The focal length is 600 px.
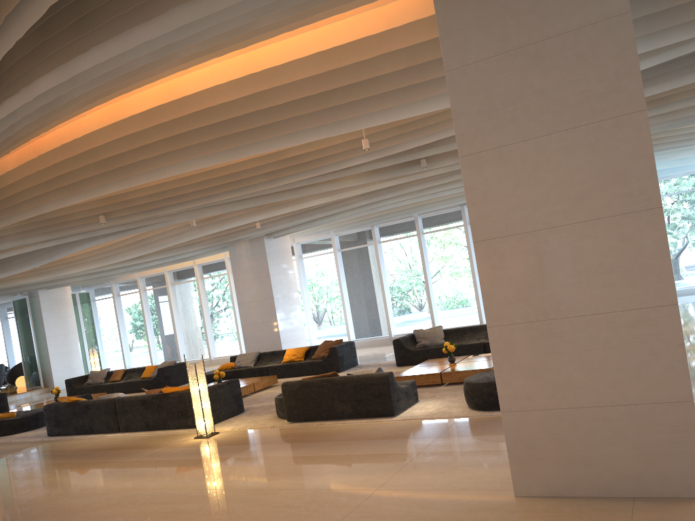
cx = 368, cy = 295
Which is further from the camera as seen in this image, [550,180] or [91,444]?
[91,444]

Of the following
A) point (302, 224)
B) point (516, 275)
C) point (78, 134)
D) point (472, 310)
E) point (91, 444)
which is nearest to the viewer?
point (516, 275)

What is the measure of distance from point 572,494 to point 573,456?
0.88 feet

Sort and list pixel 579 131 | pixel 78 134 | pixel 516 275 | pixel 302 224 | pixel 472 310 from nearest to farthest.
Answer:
1. pixel 579 131
2. pixel 516 275
3. pixel 78 134
4. pixel 302 224
5. pixel 472 310

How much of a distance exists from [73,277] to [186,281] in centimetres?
356

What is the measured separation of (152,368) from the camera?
634 inches

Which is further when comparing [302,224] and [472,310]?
[472,310]

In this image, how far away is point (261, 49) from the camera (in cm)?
578

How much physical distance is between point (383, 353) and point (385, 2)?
1110 cm

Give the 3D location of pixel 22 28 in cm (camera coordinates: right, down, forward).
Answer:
(-207, -159, 359)

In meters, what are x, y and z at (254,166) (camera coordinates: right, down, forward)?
(-1.69, -1.91, 8.95)

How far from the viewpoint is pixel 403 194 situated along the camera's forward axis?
1319cm

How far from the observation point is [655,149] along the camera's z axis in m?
12.4

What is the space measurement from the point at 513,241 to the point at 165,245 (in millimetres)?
12113

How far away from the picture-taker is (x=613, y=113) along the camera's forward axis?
389 cm

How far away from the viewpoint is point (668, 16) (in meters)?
5.49

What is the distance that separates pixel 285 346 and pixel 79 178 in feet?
30.6

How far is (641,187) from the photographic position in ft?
12.7

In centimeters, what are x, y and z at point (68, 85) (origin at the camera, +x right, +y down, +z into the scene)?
(-235, -164, 470)

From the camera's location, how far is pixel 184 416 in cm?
921

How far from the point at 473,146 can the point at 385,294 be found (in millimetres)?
13289

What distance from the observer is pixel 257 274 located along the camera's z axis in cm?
1651

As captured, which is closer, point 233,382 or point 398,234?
point 233,382
